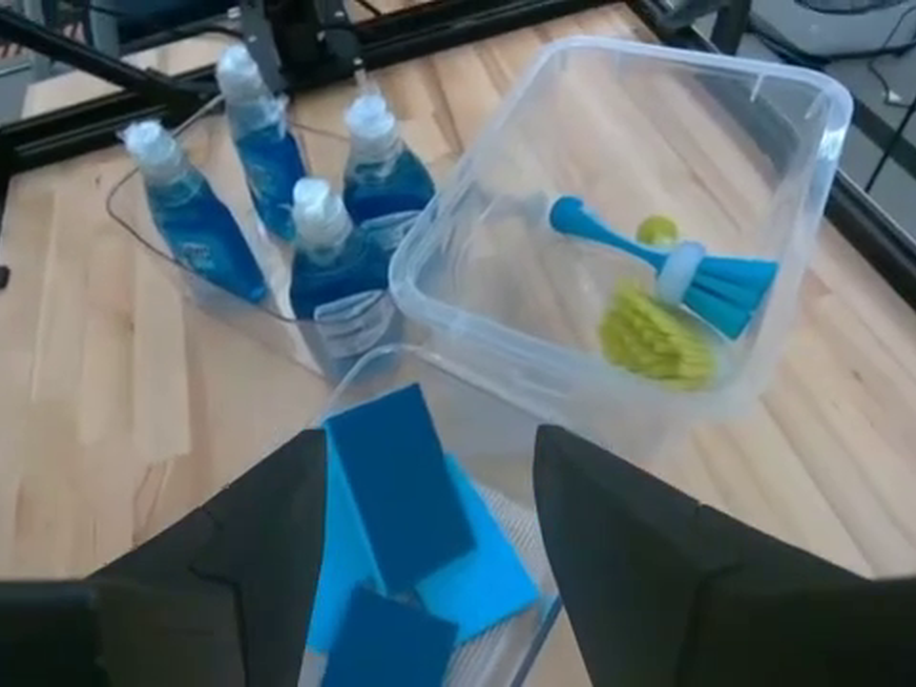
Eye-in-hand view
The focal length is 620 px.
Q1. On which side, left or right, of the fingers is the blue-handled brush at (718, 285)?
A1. Right.

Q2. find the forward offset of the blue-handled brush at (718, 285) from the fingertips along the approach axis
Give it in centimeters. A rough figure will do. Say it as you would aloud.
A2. Eighteen centimetres.

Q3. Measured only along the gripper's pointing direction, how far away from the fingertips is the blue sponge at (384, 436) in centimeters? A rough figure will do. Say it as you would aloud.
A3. Twenty-two centimetres.

